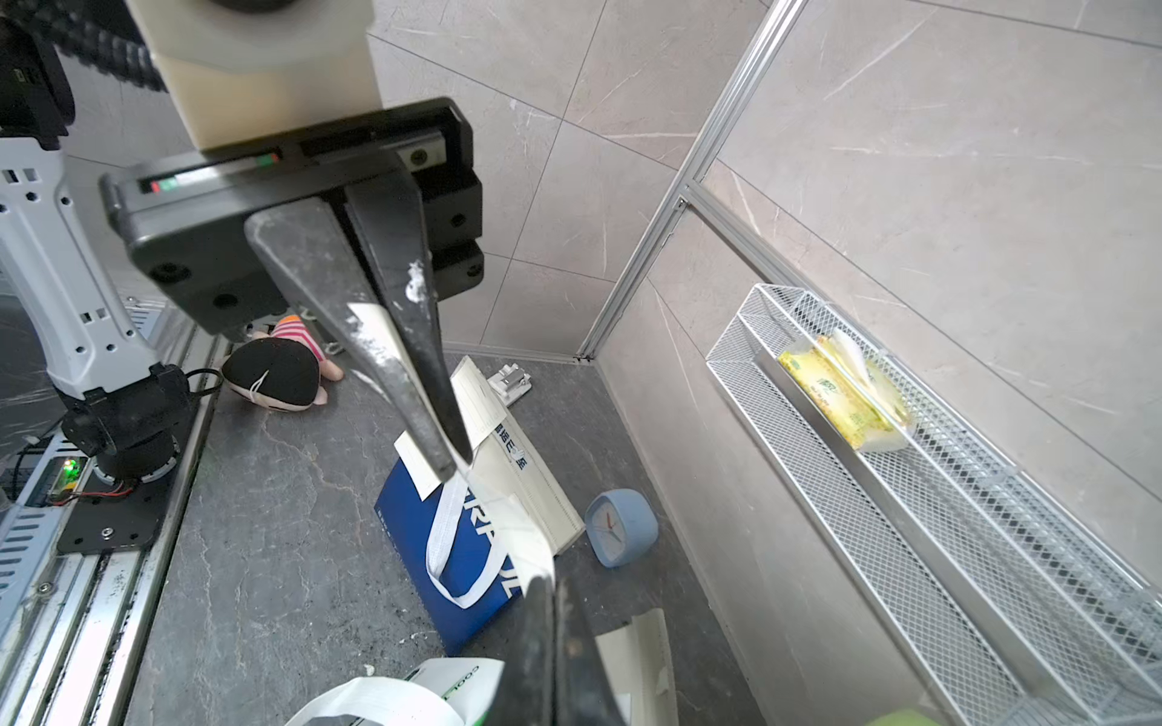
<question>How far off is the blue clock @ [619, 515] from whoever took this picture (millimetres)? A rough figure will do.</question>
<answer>591 millimeters</answer>
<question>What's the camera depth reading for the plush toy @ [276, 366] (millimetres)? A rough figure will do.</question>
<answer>533 millimeters</answer>
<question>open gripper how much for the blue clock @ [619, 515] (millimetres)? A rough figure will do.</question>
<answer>106 millimeters</answer>
